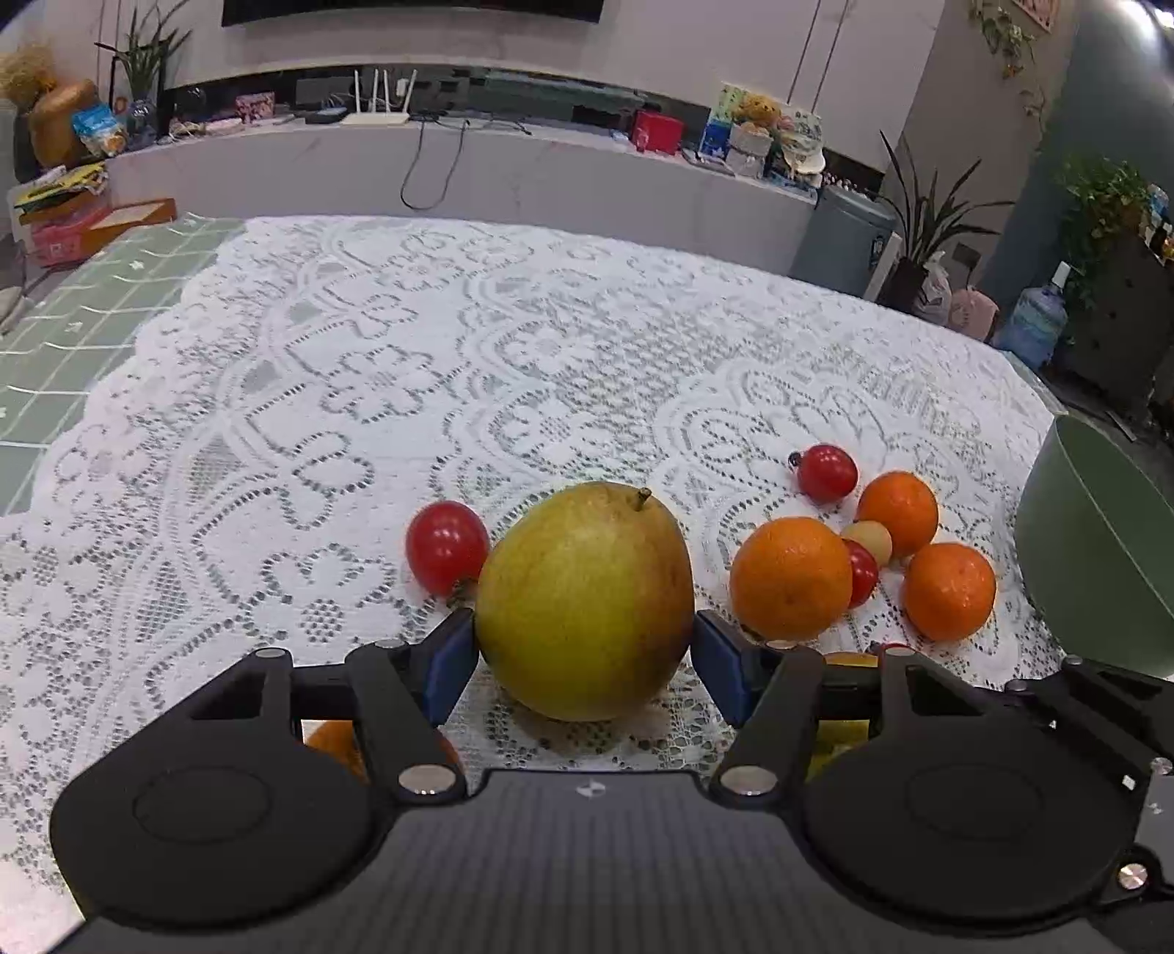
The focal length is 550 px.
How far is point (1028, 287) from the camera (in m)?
1.957
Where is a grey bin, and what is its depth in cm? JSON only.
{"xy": [850, 230], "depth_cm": 135.9}
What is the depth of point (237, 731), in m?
0.061
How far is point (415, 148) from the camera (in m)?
1.297
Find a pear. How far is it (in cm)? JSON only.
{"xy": [585, 594], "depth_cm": 12.5}
